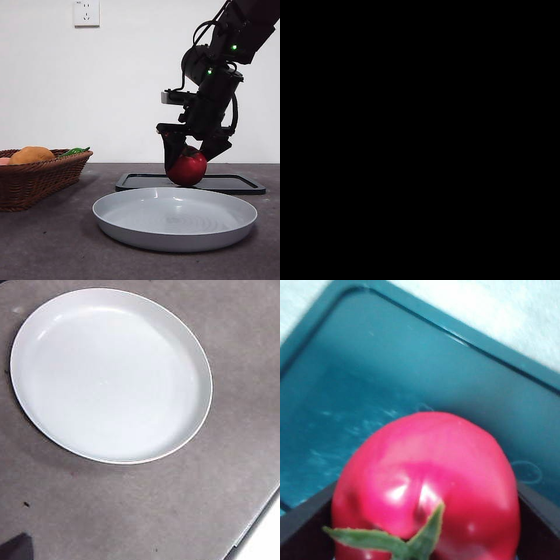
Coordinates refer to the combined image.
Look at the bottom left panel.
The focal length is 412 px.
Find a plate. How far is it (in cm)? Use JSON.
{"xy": [112, 375], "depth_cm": 40.1}
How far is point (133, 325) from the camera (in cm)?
43.0
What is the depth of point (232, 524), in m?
0.38
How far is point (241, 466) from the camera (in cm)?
41.1
